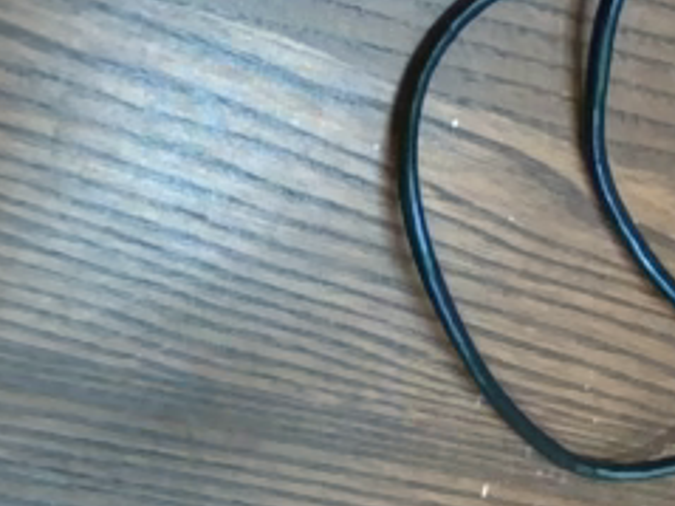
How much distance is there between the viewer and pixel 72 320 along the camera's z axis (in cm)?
18.2

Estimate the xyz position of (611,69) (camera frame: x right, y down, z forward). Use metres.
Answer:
(0.064, -0.043, 0.219)

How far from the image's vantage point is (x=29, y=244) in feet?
0.583

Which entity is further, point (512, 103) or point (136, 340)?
point (512, 103)

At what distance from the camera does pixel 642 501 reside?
238 millimetres

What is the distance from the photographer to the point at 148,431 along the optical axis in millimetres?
190

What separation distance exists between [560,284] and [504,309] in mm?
16

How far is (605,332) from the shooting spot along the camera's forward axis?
22.7cm

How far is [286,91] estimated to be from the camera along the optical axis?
0.192m

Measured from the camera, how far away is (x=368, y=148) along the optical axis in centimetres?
20.0

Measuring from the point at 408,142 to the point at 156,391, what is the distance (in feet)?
0.247

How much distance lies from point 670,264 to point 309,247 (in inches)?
3.78

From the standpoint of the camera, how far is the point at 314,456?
0.204 metres

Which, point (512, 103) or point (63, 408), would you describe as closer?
point (63, 408)

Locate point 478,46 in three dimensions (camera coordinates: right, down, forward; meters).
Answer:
(0.031, -0.045, 0.206)

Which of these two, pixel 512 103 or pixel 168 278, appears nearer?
pixel 168 278

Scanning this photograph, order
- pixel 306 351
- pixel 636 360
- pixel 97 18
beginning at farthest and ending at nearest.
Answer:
1. pixel 636 360
2. pixel 306 351
3. pixel 97 18

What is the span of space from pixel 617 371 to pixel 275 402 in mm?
89

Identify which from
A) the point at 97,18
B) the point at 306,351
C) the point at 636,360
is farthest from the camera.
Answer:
the point at 636,360

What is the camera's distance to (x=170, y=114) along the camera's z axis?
0.185 m

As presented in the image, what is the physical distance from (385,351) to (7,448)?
0.272 feet

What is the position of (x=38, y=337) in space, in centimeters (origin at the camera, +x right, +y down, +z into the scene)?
(-5.9, 1.7, 18.0)

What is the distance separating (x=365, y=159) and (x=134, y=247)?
5.3 cm
